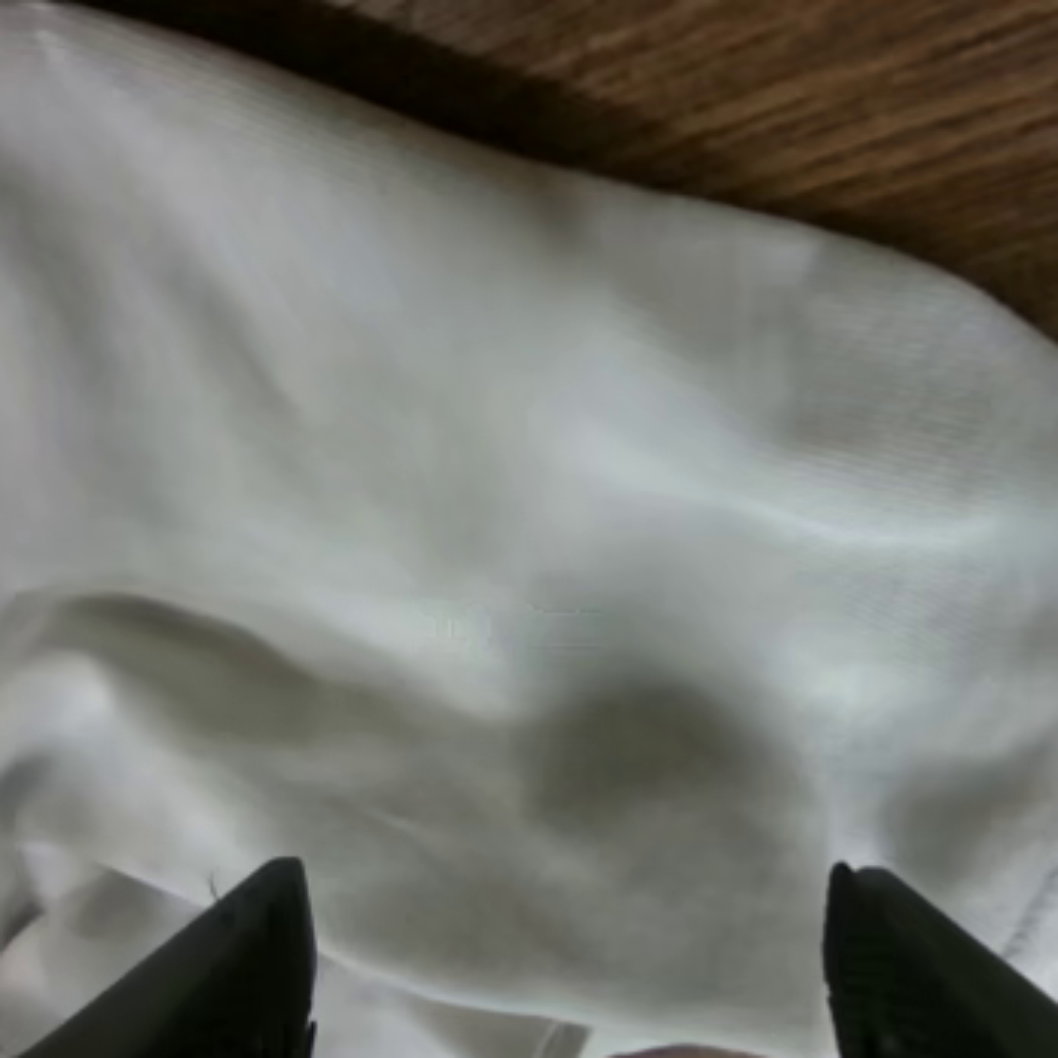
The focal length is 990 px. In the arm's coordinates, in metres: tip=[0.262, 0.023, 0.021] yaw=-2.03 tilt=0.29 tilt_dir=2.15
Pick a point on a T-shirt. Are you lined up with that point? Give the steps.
T-shirt: at (538, 522)
Where the gripper would land: (622, 724)
Offset right in the image ≈ -0.010 m
Offset up in the image ≈ 0.026 m
Image right, in the arm's axes = (cos(yaw), sin(yaw)) = (cos(-2.03), sin(-2.03)) = (-0.443, -0.896)
Image up, in the arm's axes = (-sin(yaw), cos(yaw)) = (0.896, -0.443)
Move = offset right * image right + offset up * image up = -0.010 * (-0.443, -0.896) + 0.026 * (0.896, -0.443) = (0.028, -0.003) m
Target = tip + move = (0.262, 0.023) + (0.028, -0.003) = (0.290, 0.020) m
Length of the move = sqrt(0.028^2 + (-0.003)^2) = 0.028 m
Lined up (within 0.02 m)? 0.028 >= 0.02, so no
